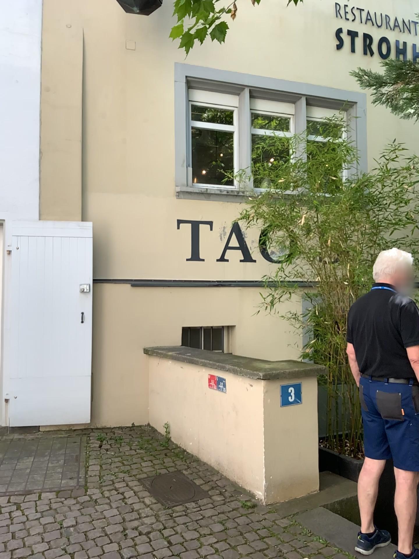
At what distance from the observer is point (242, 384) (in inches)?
140

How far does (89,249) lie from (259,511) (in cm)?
297

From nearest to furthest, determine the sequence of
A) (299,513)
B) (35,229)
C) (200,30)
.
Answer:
(299,513), (200,30), (35,229)

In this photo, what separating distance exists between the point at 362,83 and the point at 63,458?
12.1 ft

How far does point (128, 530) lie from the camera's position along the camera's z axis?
2.94 meters

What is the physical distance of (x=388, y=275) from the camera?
2.62 metres

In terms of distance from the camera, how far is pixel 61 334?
15.5 ft

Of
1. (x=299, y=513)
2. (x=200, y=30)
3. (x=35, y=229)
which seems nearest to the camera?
(x=299, y=513)

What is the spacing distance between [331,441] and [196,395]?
1.32 meters

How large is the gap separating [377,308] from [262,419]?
4.21 ft

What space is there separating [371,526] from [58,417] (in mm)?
3166

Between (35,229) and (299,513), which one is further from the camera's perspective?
(35,229)

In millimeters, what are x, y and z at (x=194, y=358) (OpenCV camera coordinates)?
(-150, 746, 4348)

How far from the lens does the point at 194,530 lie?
9.57 ft

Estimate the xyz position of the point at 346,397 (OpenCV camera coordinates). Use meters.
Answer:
(1.24, 1.09, 4.26)

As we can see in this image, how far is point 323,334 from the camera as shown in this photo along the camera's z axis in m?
4.35

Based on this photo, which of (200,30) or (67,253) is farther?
(67,253)

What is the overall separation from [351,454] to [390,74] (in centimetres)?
316

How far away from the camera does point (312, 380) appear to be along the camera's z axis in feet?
11.7

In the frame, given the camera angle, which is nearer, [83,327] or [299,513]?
[299,513]

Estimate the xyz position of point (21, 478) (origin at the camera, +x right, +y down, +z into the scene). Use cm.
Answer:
(-147, 156, 365)

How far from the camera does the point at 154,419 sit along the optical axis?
16.3 ft

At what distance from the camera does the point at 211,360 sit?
4102 mm
